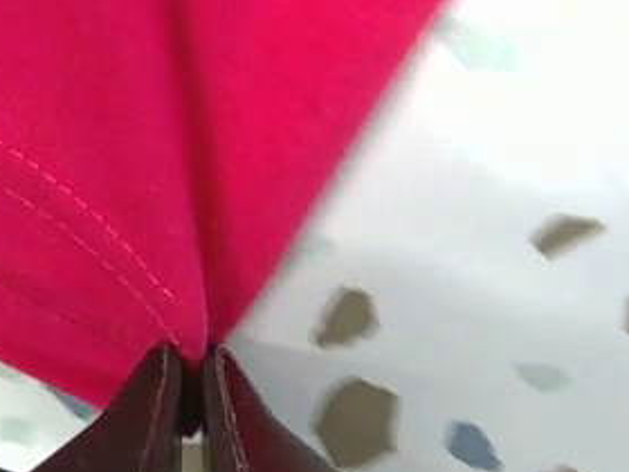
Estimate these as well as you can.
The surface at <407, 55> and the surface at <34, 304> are 7 cm apart.
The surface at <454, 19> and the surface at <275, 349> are 6 cm apart.
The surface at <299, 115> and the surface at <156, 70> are 2 cm apart.
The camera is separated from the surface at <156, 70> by 13 cm.
